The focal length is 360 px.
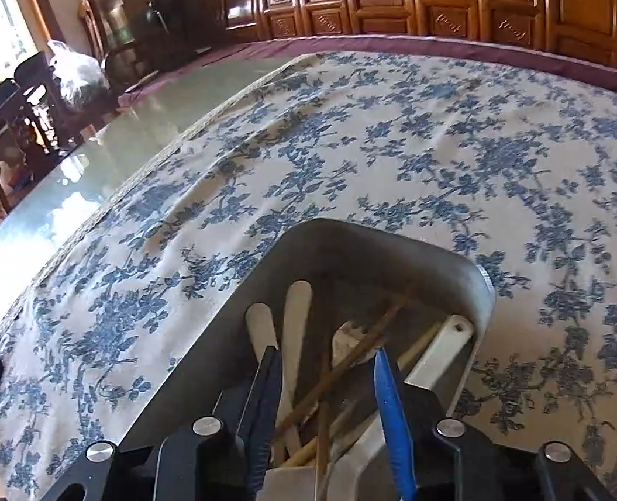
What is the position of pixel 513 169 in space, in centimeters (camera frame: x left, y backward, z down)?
(-18.9, -29.1, -7.8)

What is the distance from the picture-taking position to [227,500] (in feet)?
0.206

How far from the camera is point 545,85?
407 mm

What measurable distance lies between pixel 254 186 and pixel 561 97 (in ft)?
1.404

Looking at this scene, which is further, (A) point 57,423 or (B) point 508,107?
(B) point 508,107

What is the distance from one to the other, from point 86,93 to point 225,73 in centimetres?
123.6

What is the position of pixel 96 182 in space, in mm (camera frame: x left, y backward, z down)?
(335, -493, -112)

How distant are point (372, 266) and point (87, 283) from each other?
0.288m

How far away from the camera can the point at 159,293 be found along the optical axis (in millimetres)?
281

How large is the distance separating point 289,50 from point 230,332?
125.6 centimetres

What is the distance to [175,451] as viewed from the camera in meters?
0.068

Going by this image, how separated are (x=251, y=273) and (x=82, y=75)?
1926mm

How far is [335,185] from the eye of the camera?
326mm

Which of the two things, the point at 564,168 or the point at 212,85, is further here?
the point at 212,85

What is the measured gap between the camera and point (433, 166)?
30.8 centimetres

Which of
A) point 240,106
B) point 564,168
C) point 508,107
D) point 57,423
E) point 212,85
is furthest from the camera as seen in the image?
point 212,85

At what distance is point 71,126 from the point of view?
131.8 centimetres

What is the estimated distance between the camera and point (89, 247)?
0.361m

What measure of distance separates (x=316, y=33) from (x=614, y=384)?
1511 millimetres

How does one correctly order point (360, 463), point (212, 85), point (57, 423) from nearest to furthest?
point (360, 463) → point (57, 423) → point (212, 85)

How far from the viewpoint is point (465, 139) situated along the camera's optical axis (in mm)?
338

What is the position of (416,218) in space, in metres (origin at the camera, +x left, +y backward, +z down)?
(-0.085, -0.275, -0.026)

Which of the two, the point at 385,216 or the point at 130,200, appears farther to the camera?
the point at 130,200
